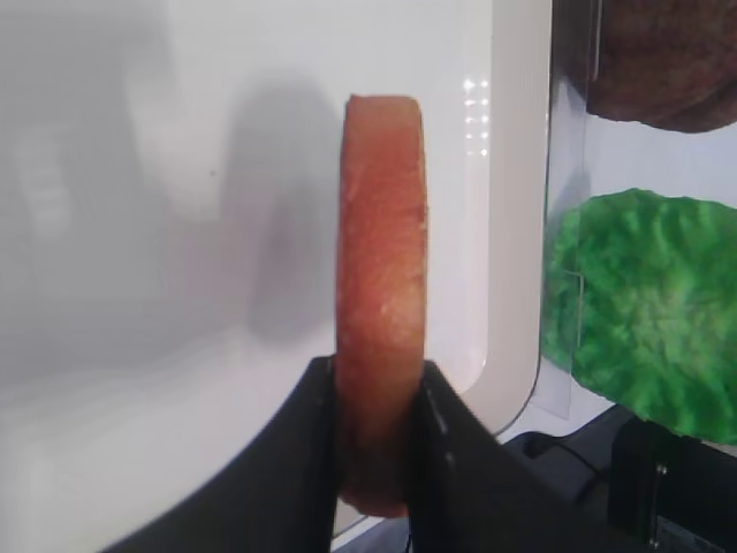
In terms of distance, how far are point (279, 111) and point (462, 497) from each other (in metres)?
0.142

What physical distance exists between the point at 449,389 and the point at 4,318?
121mm

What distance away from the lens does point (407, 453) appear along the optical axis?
0.324 feet

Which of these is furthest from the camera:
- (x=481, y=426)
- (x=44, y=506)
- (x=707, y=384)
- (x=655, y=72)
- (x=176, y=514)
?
(x=707, y=384)

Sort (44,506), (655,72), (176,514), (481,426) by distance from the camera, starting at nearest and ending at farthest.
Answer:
(176,514)
(481,426)
(44,506)
(655,72)

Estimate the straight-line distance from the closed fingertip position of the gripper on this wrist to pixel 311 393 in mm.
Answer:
25

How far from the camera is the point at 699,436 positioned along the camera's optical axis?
0.864ft

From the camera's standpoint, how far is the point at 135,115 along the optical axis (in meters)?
0.158

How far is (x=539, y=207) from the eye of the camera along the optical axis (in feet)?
0.774

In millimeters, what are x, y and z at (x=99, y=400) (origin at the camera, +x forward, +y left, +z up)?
(169, 80, -45)

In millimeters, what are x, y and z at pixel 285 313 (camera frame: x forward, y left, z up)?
(201, 30, -23)

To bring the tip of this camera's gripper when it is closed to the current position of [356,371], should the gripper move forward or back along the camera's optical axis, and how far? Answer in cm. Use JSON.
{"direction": "back", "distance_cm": 2.8}

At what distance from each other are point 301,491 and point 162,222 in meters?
0.118

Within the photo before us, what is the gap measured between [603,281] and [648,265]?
0.074 ft

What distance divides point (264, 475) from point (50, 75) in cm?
12.2

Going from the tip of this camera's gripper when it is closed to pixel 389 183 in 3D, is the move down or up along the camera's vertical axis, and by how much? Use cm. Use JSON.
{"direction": "up", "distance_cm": 3.9}

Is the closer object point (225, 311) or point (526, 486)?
point (526, 486)

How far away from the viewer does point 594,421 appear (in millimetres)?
381

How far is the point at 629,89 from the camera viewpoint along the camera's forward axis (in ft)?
0.718

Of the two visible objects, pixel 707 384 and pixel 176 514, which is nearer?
pixel 176 514

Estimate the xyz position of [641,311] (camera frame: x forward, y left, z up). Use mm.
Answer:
(266, -127, -29)

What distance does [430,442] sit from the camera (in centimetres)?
8.5

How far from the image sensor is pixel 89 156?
154mm

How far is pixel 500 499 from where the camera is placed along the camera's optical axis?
69 millimetres

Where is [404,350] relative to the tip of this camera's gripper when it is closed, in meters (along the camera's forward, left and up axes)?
(-0.029, -0.005, 0.012)

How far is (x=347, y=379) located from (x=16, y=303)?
106 mm

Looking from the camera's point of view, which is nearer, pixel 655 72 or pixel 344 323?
pixel 344 323
